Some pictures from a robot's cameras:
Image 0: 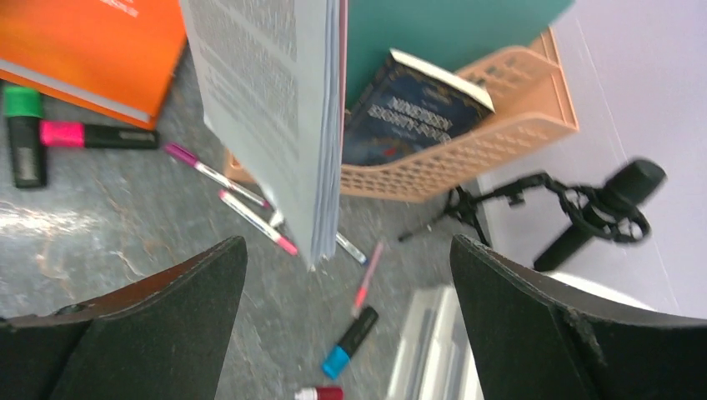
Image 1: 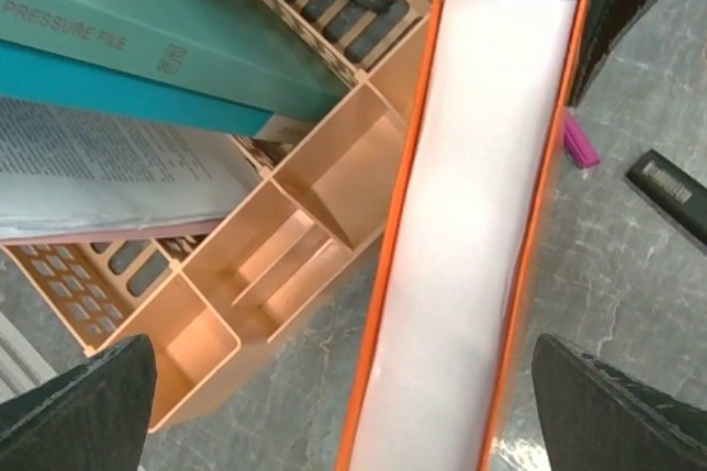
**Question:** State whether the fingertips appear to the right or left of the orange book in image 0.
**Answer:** right

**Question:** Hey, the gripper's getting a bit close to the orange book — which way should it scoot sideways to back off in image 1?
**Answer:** left

